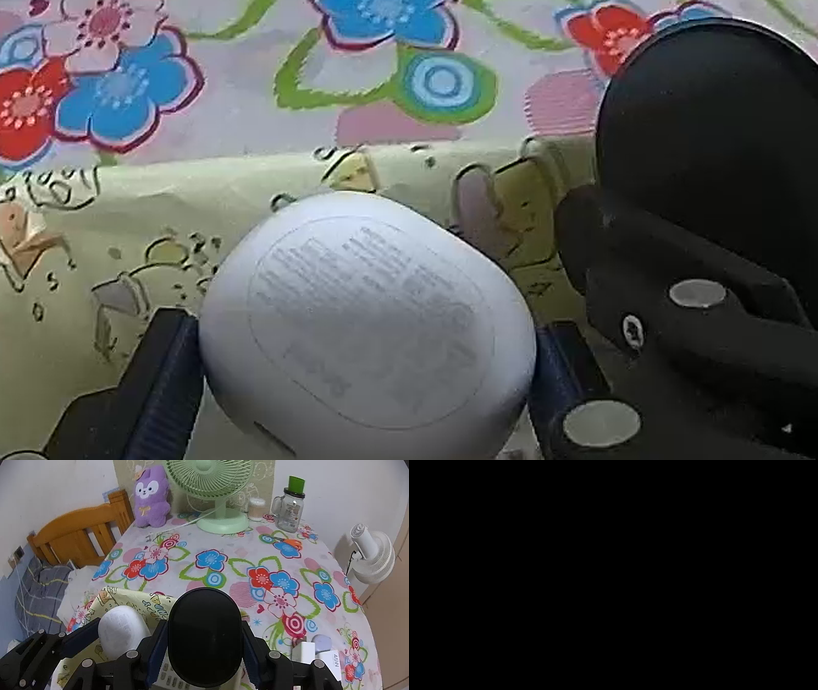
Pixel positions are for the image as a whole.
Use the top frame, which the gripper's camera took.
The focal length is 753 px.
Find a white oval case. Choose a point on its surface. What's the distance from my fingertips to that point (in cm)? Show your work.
Where the fingertips would meet: pixel (357, 331), depth ≈ 13.1 cm
White oval case: pixel (367, 357), depth ≈ 10.5 cm
Ahead = object depth − fingertip depth = 10.5 − 13.1 = -2.6 cm
Right of the fingertips ≈ 0.2 cm
Down from the fingertips ≈ -0.3 cm
Straight-line distance = √(ahead² + right² + down²) = √((-2.6)² + 0.2² + (-0.3)²) = 2.6 cm
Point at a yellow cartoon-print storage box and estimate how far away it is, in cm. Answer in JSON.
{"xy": [60, 259], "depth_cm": 18.3}
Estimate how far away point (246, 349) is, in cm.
10.6
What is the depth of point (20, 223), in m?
0.171
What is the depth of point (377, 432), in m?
0.099
